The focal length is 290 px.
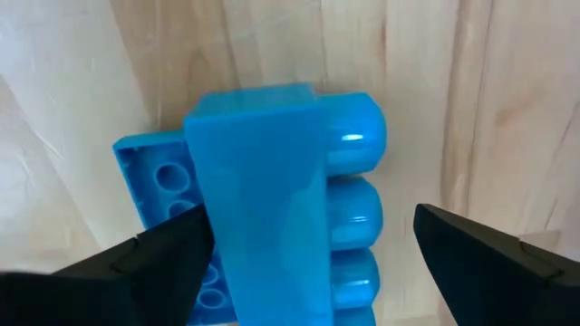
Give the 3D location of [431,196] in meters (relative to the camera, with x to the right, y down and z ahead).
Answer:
(0.063, 0.014, 0.130)

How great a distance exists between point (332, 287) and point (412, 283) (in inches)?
2.67

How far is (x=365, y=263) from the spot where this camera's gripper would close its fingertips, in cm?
3.1

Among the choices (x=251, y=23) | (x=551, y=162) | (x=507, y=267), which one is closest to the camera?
(x=507, y=267)

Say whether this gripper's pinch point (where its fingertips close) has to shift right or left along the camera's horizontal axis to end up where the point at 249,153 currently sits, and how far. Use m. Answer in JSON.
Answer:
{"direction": "left", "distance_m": 0.022}

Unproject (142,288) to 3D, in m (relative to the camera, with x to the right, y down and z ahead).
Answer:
(-0.032, 0.026, 0.062)

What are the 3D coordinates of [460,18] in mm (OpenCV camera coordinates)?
(57, -49, 98)

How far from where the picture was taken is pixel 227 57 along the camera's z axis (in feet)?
0.329

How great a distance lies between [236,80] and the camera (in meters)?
0.104

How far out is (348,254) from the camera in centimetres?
12.0

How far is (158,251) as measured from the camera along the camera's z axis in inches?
2.68

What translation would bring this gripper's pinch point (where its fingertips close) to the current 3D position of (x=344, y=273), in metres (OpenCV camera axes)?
(0.011, 0.024, 0.007)

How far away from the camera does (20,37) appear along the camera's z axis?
9.4 cm

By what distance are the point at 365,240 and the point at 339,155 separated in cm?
3.6

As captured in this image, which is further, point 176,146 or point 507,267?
point 176,146

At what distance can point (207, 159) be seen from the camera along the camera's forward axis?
0.082 meters

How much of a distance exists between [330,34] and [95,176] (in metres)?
0.106

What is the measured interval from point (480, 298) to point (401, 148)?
0.060 metres

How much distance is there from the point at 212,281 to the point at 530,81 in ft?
0.473

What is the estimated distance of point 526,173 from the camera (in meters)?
0.127

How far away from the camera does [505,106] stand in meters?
0.113

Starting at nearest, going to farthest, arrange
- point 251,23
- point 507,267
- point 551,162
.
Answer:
point 507,267 → point 251,23 → point 551,162

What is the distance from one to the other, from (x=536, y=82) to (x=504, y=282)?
8.3cm

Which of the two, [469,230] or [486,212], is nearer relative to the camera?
[469,230]

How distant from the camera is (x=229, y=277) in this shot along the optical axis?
0.335ft

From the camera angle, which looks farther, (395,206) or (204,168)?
(395,206)

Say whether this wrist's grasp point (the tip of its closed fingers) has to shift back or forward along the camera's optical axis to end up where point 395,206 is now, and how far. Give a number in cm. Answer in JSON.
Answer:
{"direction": "forward", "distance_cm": 2.2}
